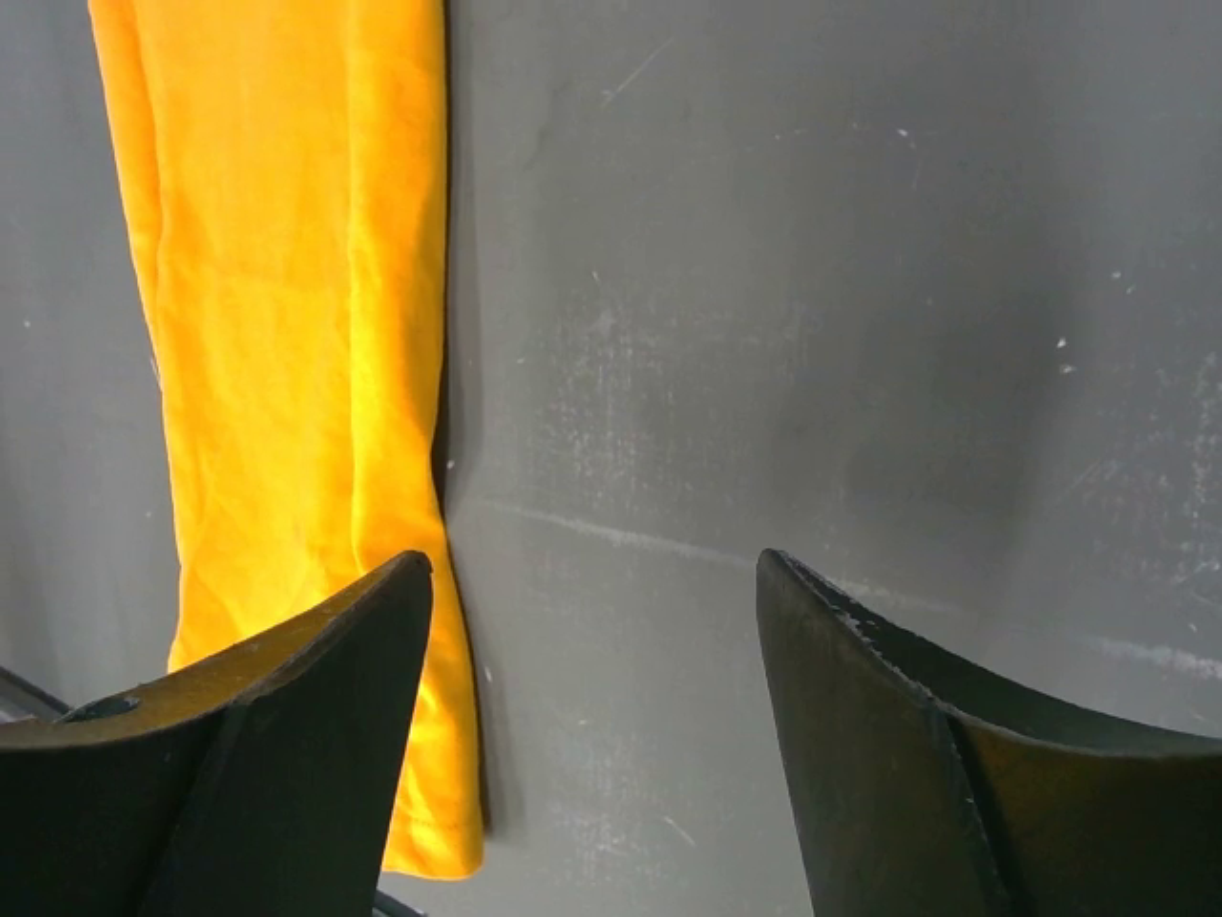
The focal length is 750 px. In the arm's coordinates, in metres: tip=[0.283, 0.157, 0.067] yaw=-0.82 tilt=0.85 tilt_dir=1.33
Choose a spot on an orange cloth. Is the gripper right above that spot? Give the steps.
Orange cloth: at (277, 125)
Going straight down, the gripper lands at: (704, 508)
Offset right in the image ≈ -0.144 m
Offset up in the image ≈ 0.107 m
Image right, in the arm's axes = (cos(yaw), sin(yaw)) = (cos(-0.82), sin(-0.82)) = (0.682, -0.731)
Image up, in the arm's axes = (-sin(yaw), cos(yaw)) = (0.731, 0.682)
Move = offset right · image right + offset up · image up = -0.144 · (0.682, -0.731) + 0.107 · (0.731, 0.682) = (-0.020, 0.178) m
Goal = tip + move = (0.283, 0.157) + (-0.020, 0.178) = (0.263, 0.335) m
Distance to move = √((-0.020)² + 0.178²) = 0.179 m
Lined up (within 0.02 m)? 0.179 ≥ 0.02, so no
